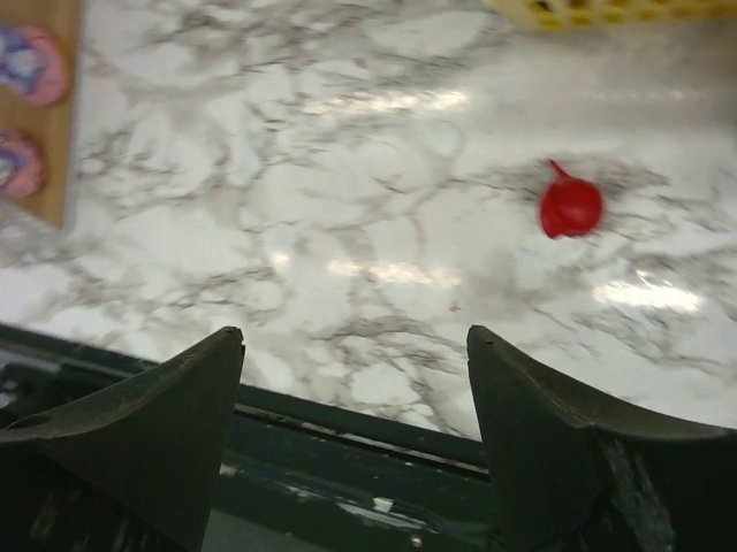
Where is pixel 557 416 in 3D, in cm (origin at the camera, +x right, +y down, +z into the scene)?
(3.2, 2.4, 7.8)

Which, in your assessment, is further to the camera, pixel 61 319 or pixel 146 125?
pixel 61 319

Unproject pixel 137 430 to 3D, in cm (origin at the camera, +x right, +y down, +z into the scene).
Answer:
(-4.3, 2.8, 8.2)

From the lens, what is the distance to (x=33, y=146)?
409 millimetres

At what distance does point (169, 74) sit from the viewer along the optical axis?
1.194 feet

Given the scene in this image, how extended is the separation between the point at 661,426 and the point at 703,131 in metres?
0.26

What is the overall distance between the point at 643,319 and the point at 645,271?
32mm

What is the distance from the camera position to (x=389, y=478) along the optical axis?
0.40 m

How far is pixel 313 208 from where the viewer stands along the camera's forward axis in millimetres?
351

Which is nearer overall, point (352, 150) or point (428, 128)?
point (428, 128)

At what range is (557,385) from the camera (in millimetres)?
93

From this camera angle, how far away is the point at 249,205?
37.1cm

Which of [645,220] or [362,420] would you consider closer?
[645,220]

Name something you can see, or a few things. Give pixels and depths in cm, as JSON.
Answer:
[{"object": "red toy", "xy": [570, 207], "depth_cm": 24.6}]

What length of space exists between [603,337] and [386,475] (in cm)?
21.9

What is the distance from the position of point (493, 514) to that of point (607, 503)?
0.35 m

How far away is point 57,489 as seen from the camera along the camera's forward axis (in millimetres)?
61

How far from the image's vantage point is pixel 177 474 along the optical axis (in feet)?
0.32
